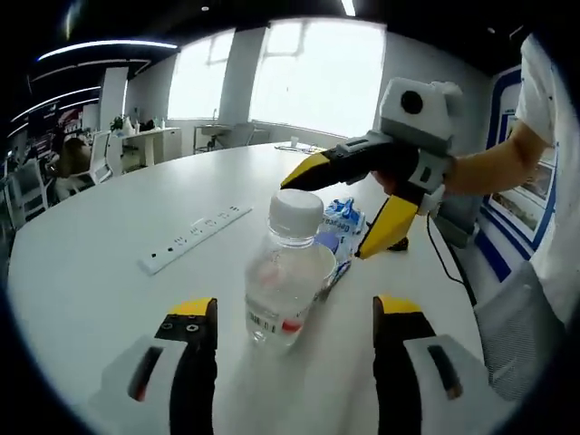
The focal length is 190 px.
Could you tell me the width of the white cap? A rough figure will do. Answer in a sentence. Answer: The white cap has a width of 0.03 m.
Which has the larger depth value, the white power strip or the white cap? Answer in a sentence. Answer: Between the white power strip and the white cap, the one lying at greater depth is the white power strip.
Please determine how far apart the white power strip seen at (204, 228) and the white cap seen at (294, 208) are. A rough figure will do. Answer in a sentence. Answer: The 3D distance between the white power strip seen at (204, 228) and the white cap seen at (294, 208) comes to 0.32 m.
